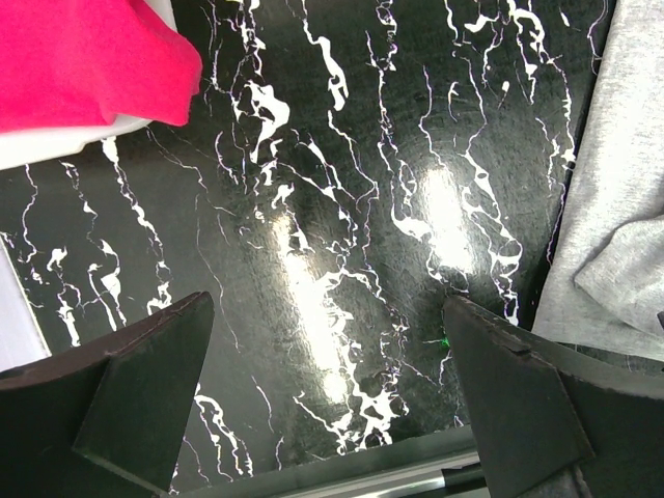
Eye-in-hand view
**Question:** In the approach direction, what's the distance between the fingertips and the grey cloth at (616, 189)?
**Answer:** Around 14.9 centimetres.

